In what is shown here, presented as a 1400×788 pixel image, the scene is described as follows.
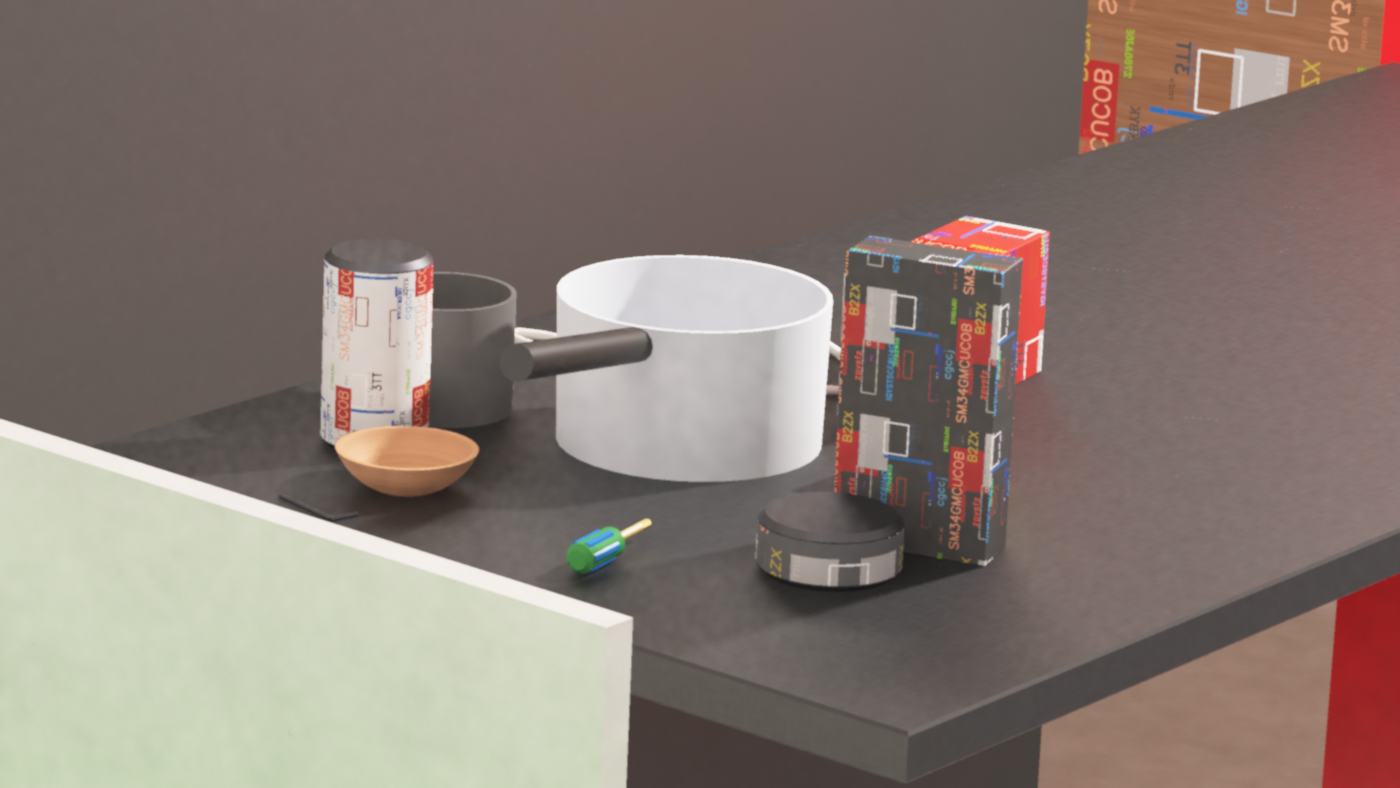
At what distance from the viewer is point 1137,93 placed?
20.306ft

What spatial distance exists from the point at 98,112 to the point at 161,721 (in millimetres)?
930

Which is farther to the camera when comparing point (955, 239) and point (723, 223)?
point (723, 223)

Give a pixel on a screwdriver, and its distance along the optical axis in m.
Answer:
(600,547), 3.157 m

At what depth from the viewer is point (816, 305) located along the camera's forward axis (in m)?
3.412

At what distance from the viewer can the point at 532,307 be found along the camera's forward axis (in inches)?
163.91

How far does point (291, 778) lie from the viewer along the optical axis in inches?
112.09

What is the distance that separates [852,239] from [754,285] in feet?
1.398

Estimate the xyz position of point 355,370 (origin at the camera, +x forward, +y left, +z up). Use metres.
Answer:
(3.331, 0.209, 0.014)

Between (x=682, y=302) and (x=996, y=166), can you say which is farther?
(x=996, y=166)

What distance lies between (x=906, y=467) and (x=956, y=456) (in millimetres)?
32

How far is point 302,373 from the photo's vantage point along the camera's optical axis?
156.37 inches

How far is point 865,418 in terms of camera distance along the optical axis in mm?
3203

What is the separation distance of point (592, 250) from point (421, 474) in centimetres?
96.8

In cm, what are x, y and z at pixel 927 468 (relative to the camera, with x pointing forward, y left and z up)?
(319.6, -13.3, -4.3)

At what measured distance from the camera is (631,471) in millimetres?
3335

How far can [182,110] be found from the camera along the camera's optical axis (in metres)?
3.812
